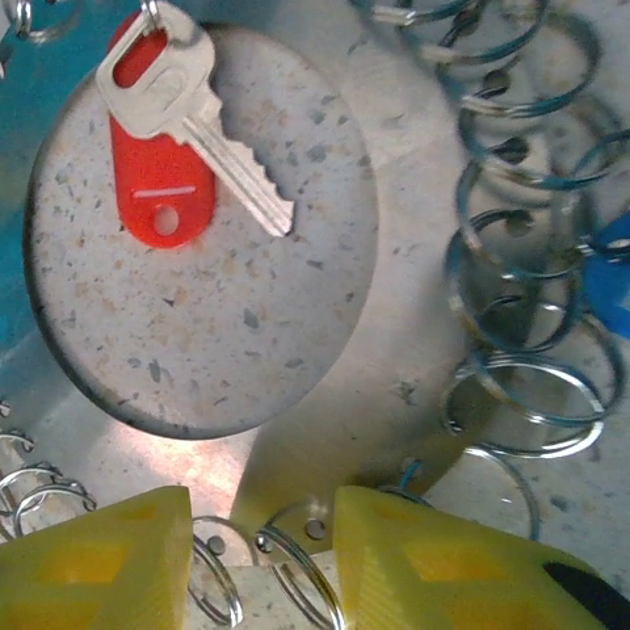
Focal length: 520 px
* **gripper aim correction toward the red plastic tag at pixel x=163, y=180:** Left: 2.1 cm, up: 5.1 cm
* **gripper aim correction toward the silver key:** Left: 1.8 cm, up: 6.6 cm
* **tool tip to the silver key along axis:** 4.5 cm
* **the red plastic tag at pixel x=163, y=180 depth:** 10.8 cm
